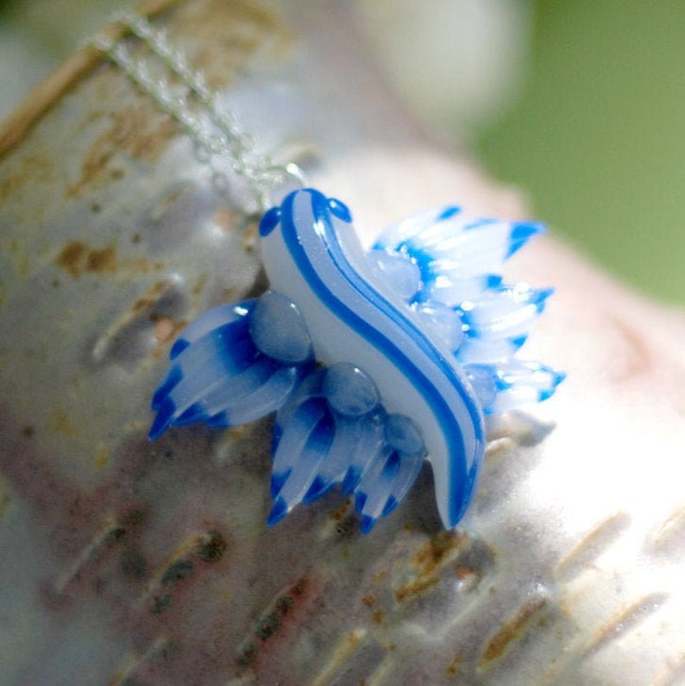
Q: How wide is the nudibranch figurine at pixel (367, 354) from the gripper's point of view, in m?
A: About 0.030m.
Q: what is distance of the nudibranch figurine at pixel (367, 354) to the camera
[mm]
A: About 107mm.
